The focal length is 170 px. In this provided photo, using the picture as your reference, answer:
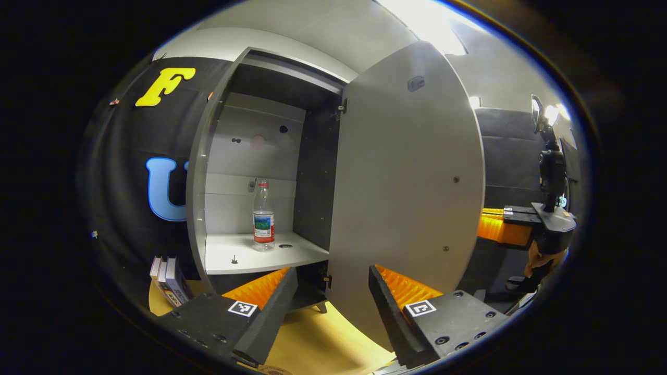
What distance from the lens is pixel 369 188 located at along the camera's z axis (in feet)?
1.233

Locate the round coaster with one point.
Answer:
(273, 370)

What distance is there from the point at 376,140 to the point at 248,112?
511 mm

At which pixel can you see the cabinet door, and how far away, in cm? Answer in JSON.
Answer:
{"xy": [406, 208], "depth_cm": 30.0}

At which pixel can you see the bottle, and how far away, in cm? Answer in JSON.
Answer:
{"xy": [263, 224], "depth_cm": 43.8}

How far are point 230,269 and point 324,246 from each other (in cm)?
29.9

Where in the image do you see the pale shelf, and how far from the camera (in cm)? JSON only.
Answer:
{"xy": [245, 258], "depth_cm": 36.3}

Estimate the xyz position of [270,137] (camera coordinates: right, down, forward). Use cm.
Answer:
(-24.1, -23.4, 59.6)

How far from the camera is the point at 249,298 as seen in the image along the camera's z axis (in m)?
0.082

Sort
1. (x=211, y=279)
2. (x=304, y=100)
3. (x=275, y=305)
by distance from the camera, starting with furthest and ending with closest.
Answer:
(x=304, y=100) → (x=211, y=279) → (x=275, y=305)

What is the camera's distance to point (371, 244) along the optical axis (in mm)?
357

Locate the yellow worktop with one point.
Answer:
(312, 338)

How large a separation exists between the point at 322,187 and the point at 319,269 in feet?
1.013

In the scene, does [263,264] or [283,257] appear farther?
[283,257]

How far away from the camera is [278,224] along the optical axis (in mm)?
649

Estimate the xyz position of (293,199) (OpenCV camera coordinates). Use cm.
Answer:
(-16.0, 4.4, 68.4)

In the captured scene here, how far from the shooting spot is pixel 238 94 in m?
0.493

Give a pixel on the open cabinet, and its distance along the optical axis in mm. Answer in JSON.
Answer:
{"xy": [250, 156], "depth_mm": 564}

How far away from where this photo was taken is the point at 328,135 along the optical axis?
518 mm

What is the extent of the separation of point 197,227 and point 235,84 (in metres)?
0.537

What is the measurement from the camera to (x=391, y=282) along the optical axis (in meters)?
0.107

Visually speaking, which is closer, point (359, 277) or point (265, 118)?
point (359, 277)

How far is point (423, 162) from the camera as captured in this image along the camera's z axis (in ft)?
0.901
